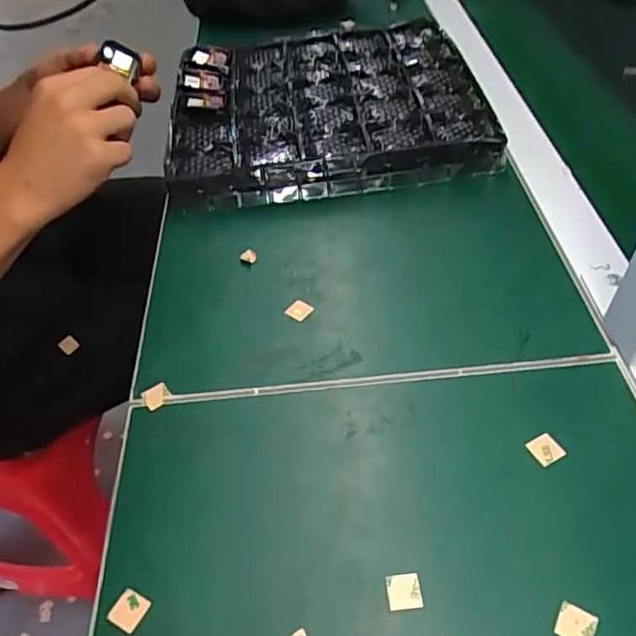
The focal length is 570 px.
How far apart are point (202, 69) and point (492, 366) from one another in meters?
0.427

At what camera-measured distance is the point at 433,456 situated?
0.316 meters

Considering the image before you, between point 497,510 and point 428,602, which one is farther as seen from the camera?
point 497,510

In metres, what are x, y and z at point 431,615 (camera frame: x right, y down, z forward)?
(0.052, 0.137, 0.263)

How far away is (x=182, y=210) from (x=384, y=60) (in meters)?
0.272

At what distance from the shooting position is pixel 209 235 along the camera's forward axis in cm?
45.9

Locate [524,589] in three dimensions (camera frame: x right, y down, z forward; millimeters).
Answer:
(97, 127, 268)

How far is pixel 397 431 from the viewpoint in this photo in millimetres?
328

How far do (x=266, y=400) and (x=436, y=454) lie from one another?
0.345 feet

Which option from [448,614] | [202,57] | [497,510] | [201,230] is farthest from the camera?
[202,57]

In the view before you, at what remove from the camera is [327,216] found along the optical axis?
45.8 cm

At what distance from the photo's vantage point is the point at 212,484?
1.020 ft

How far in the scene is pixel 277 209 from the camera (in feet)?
1.544

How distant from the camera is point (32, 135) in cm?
44.9

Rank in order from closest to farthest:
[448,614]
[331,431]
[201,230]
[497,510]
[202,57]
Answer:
[448,614], [497,510], [331,431], [201,230], [202,57]

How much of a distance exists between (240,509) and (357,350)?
0.401 ft

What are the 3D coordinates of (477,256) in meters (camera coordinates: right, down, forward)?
(0.113, -0.044, 0.404)

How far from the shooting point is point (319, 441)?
12.79 inches

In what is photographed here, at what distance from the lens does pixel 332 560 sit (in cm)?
28.3

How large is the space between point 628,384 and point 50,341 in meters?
0.497

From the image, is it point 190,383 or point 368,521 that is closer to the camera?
point 368,521

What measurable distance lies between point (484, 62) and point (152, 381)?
0.964 metres
